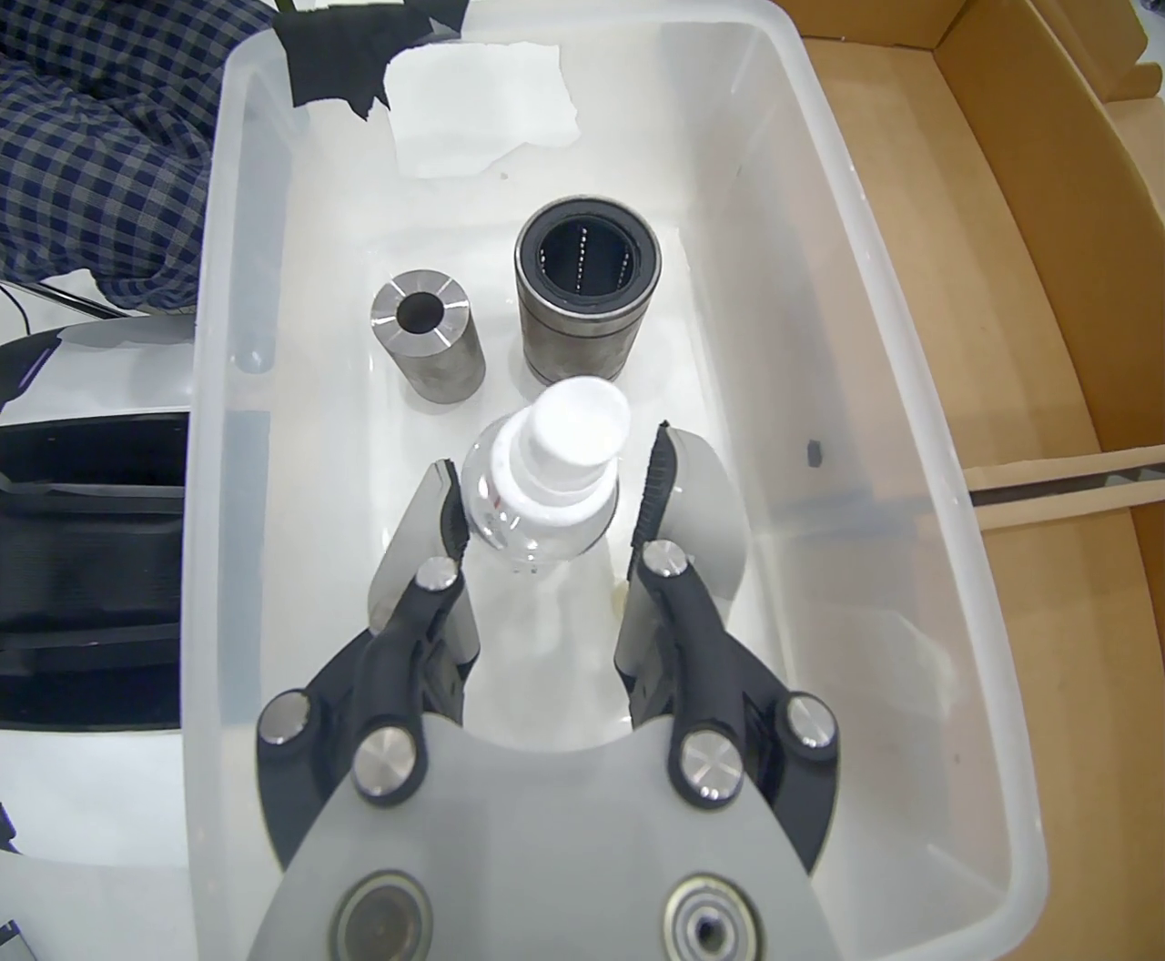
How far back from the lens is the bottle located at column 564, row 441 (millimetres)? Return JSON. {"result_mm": 83}
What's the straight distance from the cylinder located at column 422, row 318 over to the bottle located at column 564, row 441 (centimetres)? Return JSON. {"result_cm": 11.8}
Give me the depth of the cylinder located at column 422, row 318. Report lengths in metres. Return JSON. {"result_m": 0.172}
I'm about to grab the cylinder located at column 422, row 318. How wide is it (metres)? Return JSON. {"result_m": 0.035}
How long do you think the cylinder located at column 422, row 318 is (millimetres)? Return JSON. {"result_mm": 57}
